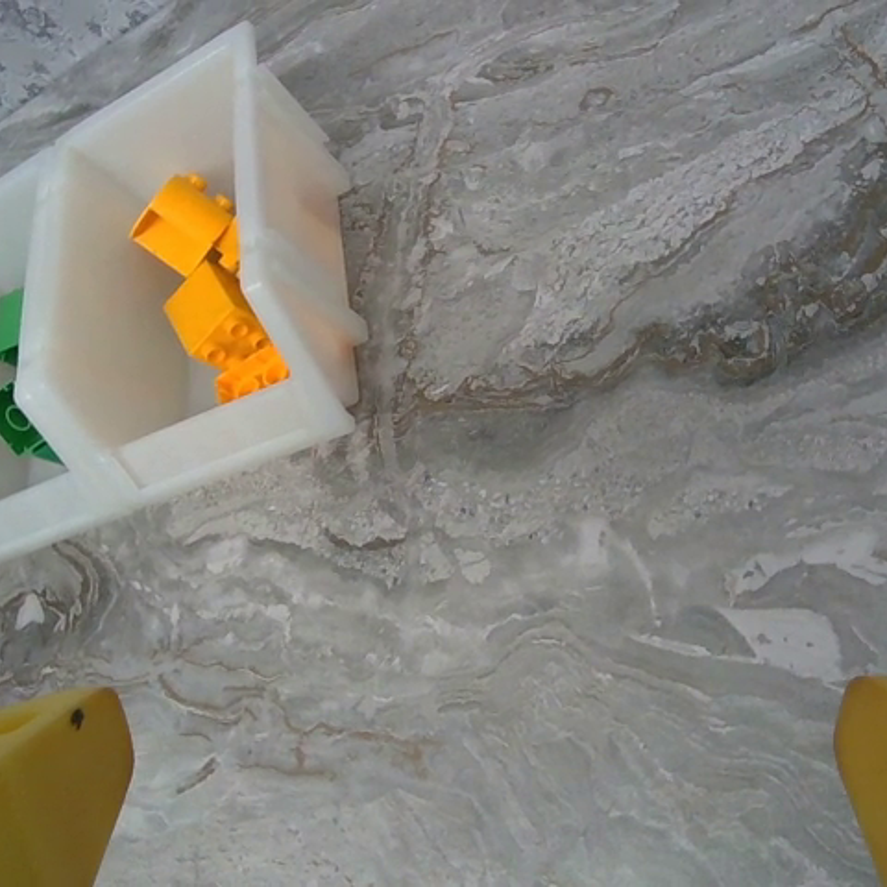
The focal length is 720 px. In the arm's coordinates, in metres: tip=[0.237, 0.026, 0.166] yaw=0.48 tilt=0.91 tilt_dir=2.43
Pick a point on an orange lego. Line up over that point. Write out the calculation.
Orange lego: at (183, 226)
Going straight down, the gripper lands at: (698, 721)
Gap right in the picture: about -0.197 m
Gap up in the picture: about 0.219 m
Picture right, in the arm's axes = (cos(yaw), sin(yaw)) = (cos(0.48), sin(0.48)) = (0.887, 0.462)
Picture up, in the arm's axes = (-sin(yaw), cos(yaw)) = (-0.462, 0.887)
Move = gap right * picture right + gap up * picture up = -0.197 * (0.887, 0.462) + 0.219 * (-0.462, 0.887) = (-0.276, 0.103) m
New position = tip + move = (0.237, 0.026) + (-0.276, 0.103) = (-0.039, 0.129) m
Distance to move = sqrt((-0.276)^2 + 0.103^2) = 0.295 m
Lined up to begin with (within 0.02 m)? 0.295 >= 0.02, so no
